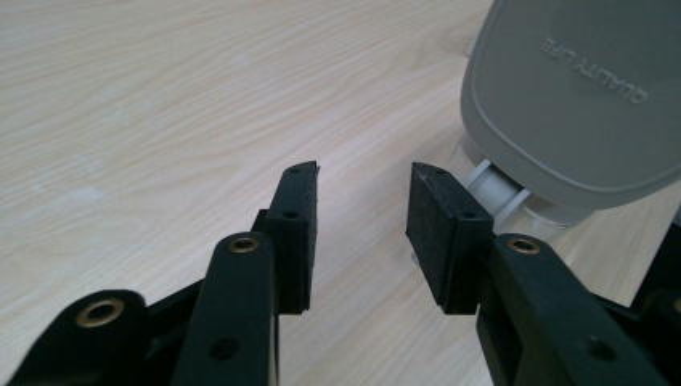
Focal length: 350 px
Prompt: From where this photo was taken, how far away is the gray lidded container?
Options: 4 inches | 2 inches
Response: 4 inches

